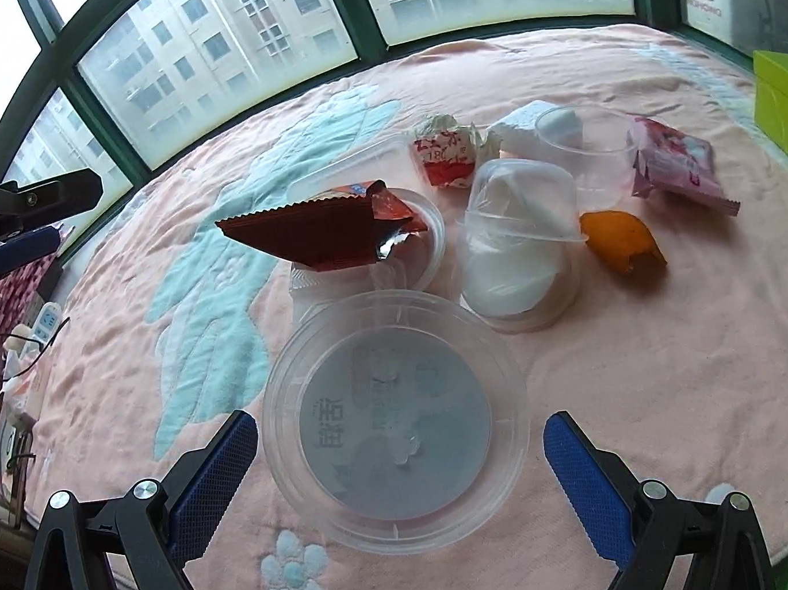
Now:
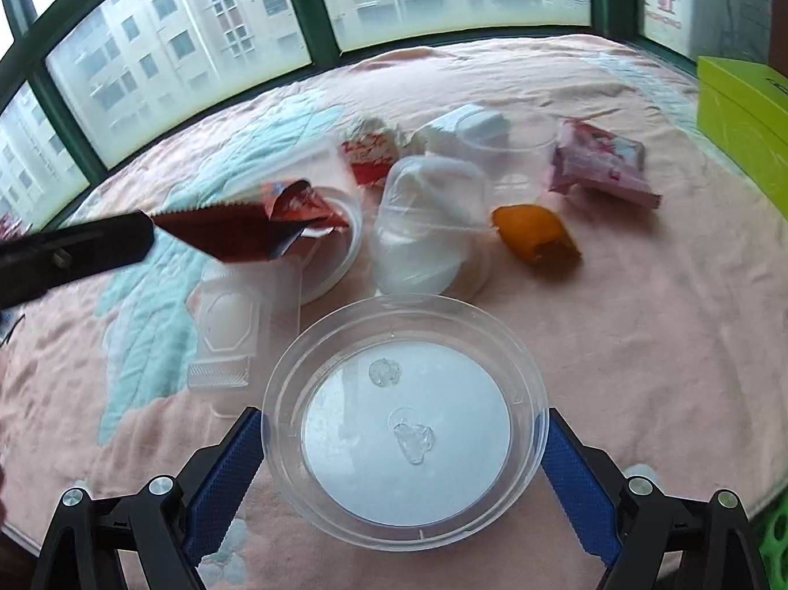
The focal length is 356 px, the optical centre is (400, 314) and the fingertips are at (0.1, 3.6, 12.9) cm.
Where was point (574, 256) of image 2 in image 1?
[661, 266]
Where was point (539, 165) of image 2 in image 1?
[619, 168]
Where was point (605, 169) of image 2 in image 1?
[685, 172]
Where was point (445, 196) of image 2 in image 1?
[537, 202]
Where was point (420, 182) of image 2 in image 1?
[513, 188]
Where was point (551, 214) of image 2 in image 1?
[638, 221]
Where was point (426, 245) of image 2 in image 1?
[519, 255]
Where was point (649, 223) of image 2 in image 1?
[726, 229]
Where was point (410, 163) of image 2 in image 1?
[498, 166]
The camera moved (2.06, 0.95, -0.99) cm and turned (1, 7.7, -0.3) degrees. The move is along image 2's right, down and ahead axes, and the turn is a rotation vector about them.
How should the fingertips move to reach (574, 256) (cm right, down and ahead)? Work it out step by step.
In image 1: (661, 266)
Lens distortion: too large to triangulate
Estimated depth ≈ 17.6 cm
Right of the camera ≈ 9.5 cm
Down from the camera ≈ -3.2 cm
From the fingertips = (right, down, depth) − fingertips = (9.5, -3.2, 17.6) − (0.1, 3.6, 12.9) = (9.4, -6.8, 4.7) cm
Between the fingers? no
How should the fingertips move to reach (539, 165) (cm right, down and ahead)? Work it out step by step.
In image 1: (619, 168)
Lens distortion: too large to triangulate
Estimated depth ≈ 23.1 cm
Right of the camera ≈ 10.2 cm
Down from the camera ≈ -11.0 cm
From the fingertips = (right, down, depth) − fingertips = (10.2, -11.0, 23.1) − (0.1, 3.6, 12.9) = (10.1, -14.6, 10.2) cm
Between the fingers? no
